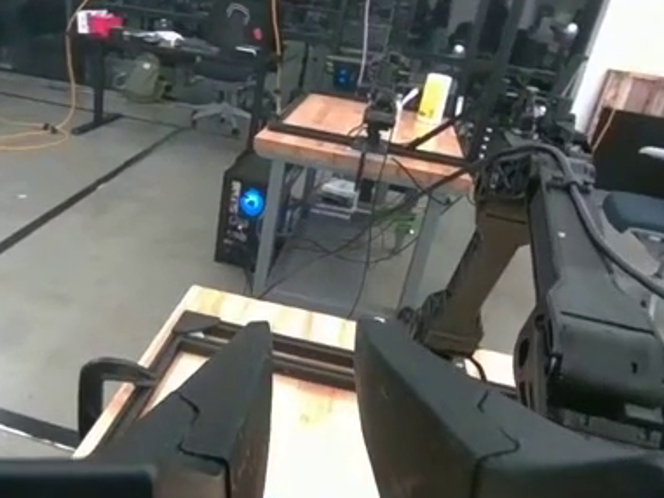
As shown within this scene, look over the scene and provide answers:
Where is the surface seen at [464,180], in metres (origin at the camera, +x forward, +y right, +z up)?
(1.986, 0.443, 0.235)

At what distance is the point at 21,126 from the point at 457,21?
11.576 feet

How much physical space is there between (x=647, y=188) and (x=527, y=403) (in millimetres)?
3637

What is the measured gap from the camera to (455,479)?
6.6cm

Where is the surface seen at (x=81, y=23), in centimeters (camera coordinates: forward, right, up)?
(404.7, -189.4, 170.6)

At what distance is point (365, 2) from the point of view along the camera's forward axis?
14.521 ft

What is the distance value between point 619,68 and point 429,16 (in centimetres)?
163.9

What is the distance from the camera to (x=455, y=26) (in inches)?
179.17

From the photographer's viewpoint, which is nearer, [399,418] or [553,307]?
[399,418]

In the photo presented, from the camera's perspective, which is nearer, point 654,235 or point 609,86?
point 654,235

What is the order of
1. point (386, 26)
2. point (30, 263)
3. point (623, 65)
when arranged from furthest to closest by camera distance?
point (623, 65) > point (386, 26) > point (30, 263)

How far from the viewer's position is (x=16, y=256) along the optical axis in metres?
2.550

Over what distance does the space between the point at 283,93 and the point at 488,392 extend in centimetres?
477.6

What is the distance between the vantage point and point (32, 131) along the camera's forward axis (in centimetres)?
413.8

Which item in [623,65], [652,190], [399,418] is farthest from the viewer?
[623,65]

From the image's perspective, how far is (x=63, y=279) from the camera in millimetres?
2459

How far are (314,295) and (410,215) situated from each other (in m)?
0.966

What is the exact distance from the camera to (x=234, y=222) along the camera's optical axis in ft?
9.022

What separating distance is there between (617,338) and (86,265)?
8.643 ft

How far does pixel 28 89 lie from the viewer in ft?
16.471

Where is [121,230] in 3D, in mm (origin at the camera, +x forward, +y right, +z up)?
(2989, -1159, 100)

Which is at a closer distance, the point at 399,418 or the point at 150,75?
the point at 399,418

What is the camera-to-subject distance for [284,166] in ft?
6.877
